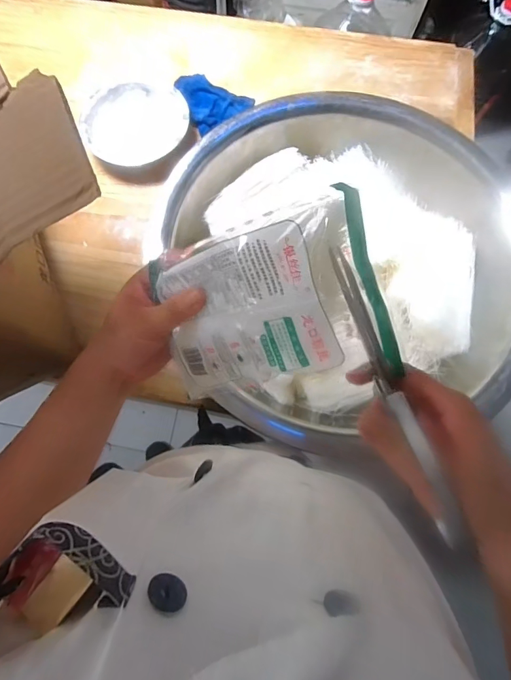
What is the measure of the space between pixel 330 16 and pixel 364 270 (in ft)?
5.221

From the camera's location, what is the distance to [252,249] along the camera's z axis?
0.295 metres

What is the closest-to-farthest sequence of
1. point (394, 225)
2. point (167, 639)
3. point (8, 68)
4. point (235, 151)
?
point (167, 639) < point (235, 151) < point (394, 225) < point (8, 68)

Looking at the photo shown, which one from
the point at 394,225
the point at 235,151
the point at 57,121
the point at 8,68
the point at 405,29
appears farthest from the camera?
the point at 405,29

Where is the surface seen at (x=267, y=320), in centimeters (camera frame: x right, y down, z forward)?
(0.8, -1.7, 31.6)

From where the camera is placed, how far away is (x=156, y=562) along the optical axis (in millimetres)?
248

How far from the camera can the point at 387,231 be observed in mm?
693

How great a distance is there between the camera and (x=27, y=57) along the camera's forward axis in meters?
0.793

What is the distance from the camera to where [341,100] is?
0.605m

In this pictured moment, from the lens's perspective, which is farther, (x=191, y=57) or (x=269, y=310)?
(x=191, y=57)

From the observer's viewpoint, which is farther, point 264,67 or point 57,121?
point 264,67

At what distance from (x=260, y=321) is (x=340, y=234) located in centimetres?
8.8

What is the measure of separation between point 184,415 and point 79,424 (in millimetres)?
211

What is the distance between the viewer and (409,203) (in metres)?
0.678

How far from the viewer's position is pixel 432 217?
667mm

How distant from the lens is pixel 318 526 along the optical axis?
0.327 metres

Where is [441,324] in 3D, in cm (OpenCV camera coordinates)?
(25.4, -2.6, 59.2)

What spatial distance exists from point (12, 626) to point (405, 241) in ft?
2.194

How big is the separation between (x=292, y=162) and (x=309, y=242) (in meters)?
0.408

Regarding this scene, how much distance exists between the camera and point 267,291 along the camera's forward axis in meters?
0.306

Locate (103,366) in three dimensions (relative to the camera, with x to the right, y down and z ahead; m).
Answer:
(-0.133, 0.020, 0.357)

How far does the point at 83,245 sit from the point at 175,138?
0.831 feet

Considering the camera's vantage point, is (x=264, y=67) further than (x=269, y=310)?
Yes
